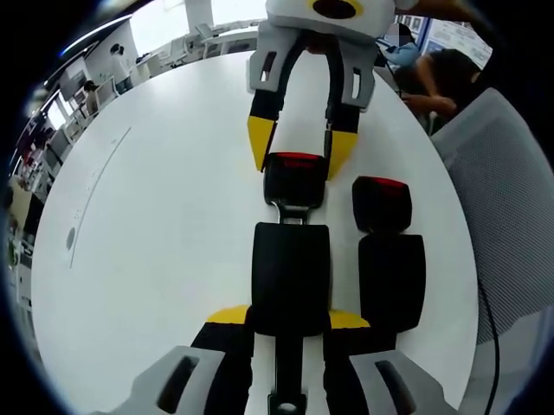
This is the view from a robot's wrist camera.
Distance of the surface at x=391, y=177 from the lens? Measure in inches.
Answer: 7.0
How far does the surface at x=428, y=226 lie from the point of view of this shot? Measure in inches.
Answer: 6.0
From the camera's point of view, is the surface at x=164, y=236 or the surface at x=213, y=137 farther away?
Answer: surface at x=213, y=137
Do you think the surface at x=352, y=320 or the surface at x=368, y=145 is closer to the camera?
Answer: surface at x=352, y=320
